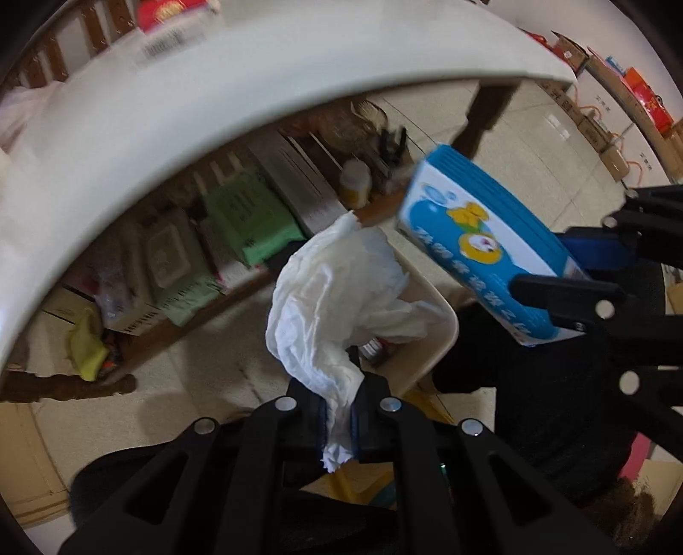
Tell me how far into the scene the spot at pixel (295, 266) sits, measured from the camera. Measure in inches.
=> About 4 in.
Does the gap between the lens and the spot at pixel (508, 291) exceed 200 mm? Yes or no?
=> No.
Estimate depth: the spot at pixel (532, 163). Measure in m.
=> About 0.75 m.
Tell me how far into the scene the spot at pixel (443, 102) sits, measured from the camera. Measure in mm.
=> About 785 mm.
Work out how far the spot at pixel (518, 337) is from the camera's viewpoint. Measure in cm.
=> About 12 cm.
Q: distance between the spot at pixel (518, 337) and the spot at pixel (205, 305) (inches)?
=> About 16 in.
